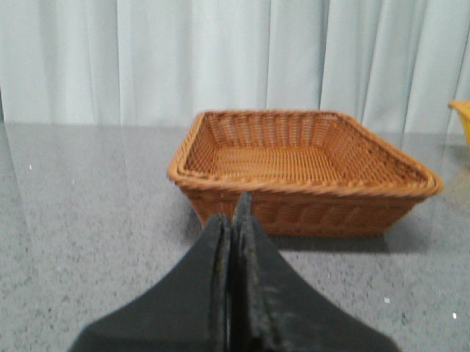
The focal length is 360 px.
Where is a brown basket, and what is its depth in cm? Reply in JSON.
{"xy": [340, 168], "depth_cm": 49.6}
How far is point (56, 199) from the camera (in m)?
0.422
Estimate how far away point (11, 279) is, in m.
0.276
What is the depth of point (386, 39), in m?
0.733
